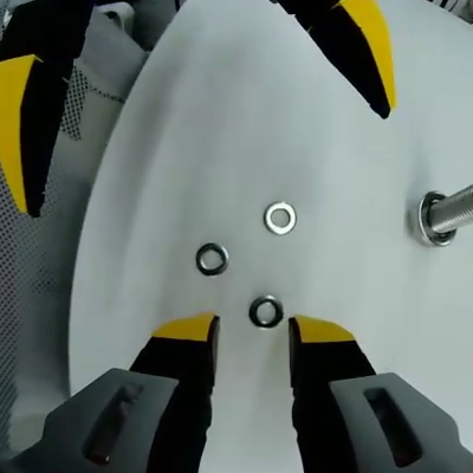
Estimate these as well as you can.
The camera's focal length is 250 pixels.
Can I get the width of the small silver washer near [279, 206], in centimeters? About 1.9 cm across.
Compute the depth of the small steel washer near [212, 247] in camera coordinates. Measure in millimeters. 141 mm, roughly.
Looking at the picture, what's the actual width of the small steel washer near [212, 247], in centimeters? I'd estimate 1.8 cm.
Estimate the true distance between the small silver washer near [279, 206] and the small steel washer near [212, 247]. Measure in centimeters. approx 4.6 cm
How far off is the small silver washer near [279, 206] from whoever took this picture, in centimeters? The small silver washer near [279, 206] sits about 14.6 cm away.
